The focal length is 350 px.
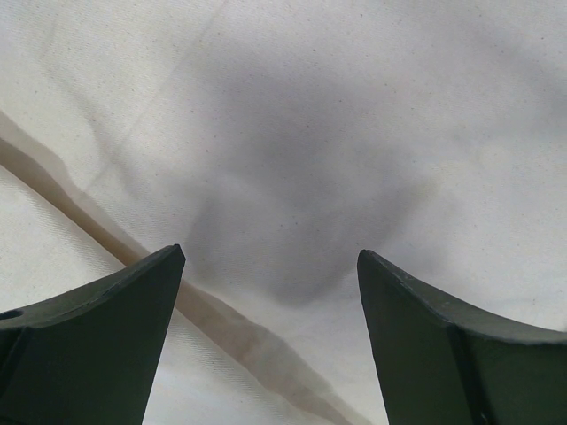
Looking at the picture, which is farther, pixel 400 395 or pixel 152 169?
pixel 152 169

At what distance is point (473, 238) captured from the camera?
0.172m

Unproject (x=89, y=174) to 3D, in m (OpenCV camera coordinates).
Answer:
(-0.087, -0.018, 0.155)

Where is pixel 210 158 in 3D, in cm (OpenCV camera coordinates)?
(-3.2, -2.5, 15.3)

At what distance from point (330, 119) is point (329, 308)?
0.327 feet

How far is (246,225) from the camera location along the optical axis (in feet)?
0.547

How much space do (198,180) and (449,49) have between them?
0.118 metres

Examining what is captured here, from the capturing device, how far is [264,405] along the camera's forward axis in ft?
0.600

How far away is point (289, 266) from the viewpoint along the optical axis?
176 millimetres

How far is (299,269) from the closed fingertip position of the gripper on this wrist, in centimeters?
3.3

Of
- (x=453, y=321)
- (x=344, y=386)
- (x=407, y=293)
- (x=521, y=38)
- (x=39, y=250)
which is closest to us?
(x=453, y=321)

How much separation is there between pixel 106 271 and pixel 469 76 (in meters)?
0.179

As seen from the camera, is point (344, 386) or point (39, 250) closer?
point (39, 250)

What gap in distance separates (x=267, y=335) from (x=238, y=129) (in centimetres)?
11.4

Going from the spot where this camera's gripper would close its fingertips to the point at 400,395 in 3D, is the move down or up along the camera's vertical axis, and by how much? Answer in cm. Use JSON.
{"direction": "down", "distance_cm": 3.4}

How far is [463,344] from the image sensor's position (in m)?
0.063

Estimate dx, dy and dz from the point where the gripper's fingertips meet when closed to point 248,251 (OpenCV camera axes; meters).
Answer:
(-0.011, 0.001, 0.023)

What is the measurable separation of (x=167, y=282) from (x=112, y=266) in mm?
44

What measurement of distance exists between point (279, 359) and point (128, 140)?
0.470 ft

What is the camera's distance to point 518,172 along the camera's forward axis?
0.158 metres

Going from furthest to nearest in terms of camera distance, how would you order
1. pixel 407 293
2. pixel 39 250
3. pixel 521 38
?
pixel 39 250 > pixel 521 38 > pixel 407 293

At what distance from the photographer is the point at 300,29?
134mm

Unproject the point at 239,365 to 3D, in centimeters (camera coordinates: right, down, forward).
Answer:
(-2.2, 7.9, 18.2)

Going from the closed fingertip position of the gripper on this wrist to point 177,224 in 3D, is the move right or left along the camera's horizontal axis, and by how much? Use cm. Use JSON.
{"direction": "left", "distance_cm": 4.4}

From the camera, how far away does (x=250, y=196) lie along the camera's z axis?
0.161 m

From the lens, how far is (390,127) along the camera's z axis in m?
0.149

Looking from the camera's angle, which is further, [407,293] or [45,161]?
[45,161]
